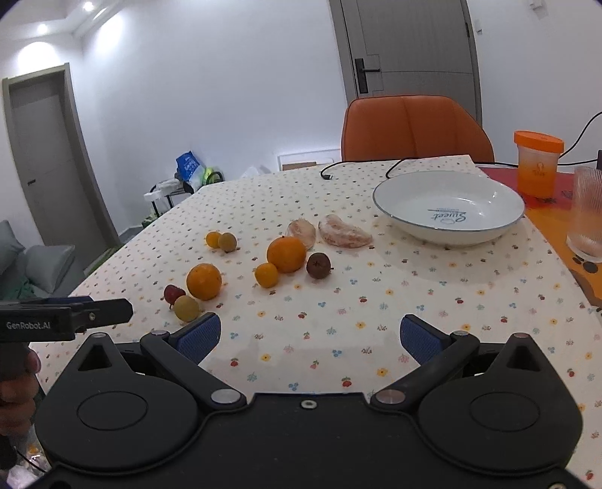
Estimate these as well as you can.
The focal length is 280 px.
1. For someone behind the camera facing the same way, is the orange-lidded jar on their left-hand side?
no
2. If my eyes are on the orange-lidded jar and I'm where the camera is, should I glance right or left to spot the dark brown wrinkled round fruit at (x=318, y=263)?
left
3. If the white plate at (x=442, y=207) were nudged away from the picture's centre line, which way would it travel, left or right?
right
4. Mirror this picture across its vertical midline: is the white plate at (x=442, y=207) now left or right of centre?
left
